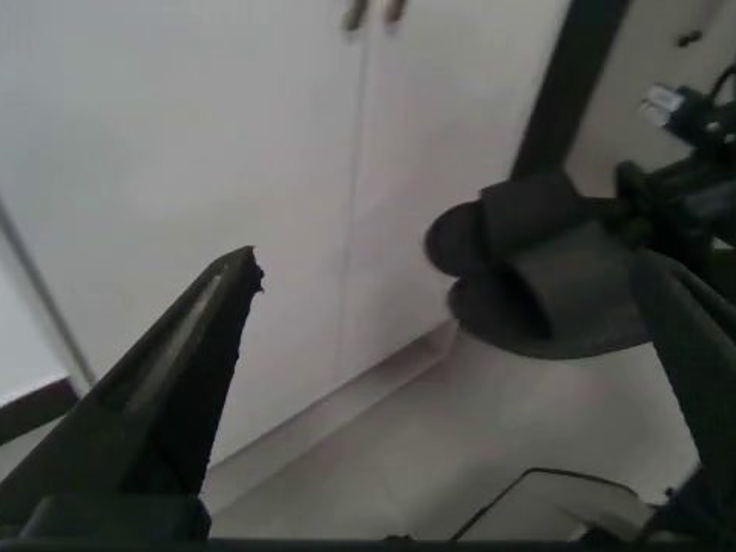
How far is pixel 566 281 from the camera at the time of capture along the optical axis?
0.956 ft

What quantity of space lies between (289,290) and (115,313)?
0.556 feet

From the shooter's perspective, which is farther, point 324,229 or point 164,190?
point 324,229

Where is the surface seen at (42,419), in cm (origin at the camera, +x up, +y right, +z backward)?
(-20.7, -46.7, -74.5)

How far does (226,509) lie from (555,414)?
59.8 centimetres

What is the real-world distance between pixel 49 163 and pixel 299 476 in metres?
0.626

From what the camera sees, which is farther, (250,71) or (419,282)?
(419,282)

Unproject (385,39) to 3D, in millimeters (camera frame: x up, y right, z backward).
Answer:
(191, 14, -405)

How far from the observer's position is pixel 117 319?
379 millimetres

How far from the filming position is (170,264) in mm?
386

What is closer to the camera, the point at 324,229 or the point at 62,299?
the point at 62,299

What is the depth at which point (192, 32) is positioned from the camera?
299mm

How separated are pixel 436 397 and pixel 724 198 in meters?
0.670

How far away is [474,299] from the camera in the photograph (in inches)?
12.56

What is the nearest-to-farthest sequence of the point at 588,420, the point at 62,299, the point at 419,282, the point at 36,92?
the point at 36,92
the point at 62,299
the point at 419,282
the point at 588,420

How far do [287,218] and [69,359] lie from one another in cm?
19.5

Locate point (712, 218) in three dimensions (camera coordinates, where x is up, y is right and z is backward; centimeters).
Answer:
(3.8, 22.8, -31.4)

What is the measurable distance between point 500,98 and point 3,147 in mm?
478

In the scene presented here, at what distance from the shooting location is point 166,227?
36.4 cm

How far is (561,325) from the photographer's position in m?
0.278

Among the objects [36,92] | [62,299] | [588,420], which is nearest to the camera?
[36,92]

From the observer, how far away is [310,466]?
0.797 meters

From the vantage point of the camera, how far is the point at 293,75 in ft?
1.194
